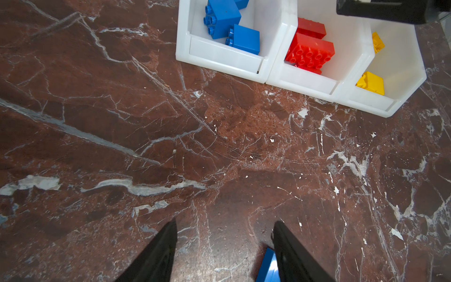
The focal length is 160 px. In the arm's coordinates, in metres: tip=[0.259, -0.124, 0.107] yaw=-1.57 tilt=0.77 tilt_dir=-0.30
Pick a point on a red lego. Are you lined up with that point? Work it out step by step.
Red lego: at (310, 28)
Going straight down, the gripper lands at: (199, 209)
Gap right in the image: about 0.166 m
Gap up in the image: about 0.255 m
Image right, in the arm's axes = (cos(yaw), sin(yaw)) = (cos(-1.57), sin(-1.57)) = (0.001, -1.000)
Image up, in the arm's axes = (-sin(yaw), cos(yaw)) = (1.000, 0.001)
Move = gap right * image right + gap up * image up = 0.166 * (0.001, -1.000) + 0.255 * (1.000, 0.001) = (0.255, -0.166) m
New position = tip + move = (0.259, -0.124) + (0.255, -0.166) = (0.514, -0.290) m
Distance to move = sqrt(0.255^2 + (-0.166)^2) = 0.304 m
Lined up (within 0.02 m)? 0.304 >= 0.02, so no
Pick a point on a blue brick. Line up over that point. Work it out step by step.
Blue brick: at (243, 39)
Going straight down, the gripper lands at: (199, 209)
Gap right in the image: about 0.046 m
Gap up in the image: about 0.203 m
Image right, in the arm's axes = (cos(yaw), sin(yaw)) = (cos(-1.57), sin(-1.57)) = (0.001, -1.000)
Image up, in the arm's axes = (-sin(yaw), cos(yaw)) = (1.000, 0.001)
Move = gap right * image right + gap up * image up = 0.046 * (0.001, -1.000) + 0.203 * (1.000, 0.001) = (0.203, -0.046) m
New position = tip + move = (0.259, -0.124) + (0.203, -0.046) = (0.462, -0.170) m
Distance to move = sqrt(0.203^2 + (-0.046)^2) = 0.208 m
Lined up to begin with (within 0.02 m)? 0.208 >= 0.02, so no
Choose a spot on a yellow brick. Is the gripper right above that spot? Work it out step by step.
Yellow brick: at (379, 48)
Going straight down, the gripper lands at: (199, 209)
Gap right in the image: about 0.307 m
Gap up in the image: about 0.246 m
Image right, in the arm's axes = (cos(yaw), sin(yaw)) = (cos(-1.57), sin(-1.57)) = (0.001, -1.000)
Image up, in the arm's axes = (-sin(yaw), cos(yaw)) = (1.000, 0.001)
Move = gap right * image right + gap up * image up = 0.307 * (0.001, -1.000) + 0.246 * (1.000, 0.001) = (0.246, -0.307) m
New position = tip + move = (0.259, -0.124) + (0.246, -0.307) = (0.505, -0.431) m
Distance to move = sqrt(0.246^2 + (-0.307)^2) = 0.393 m
Lined up (within 0.02 m)? 0.393 >= 0.02, so no
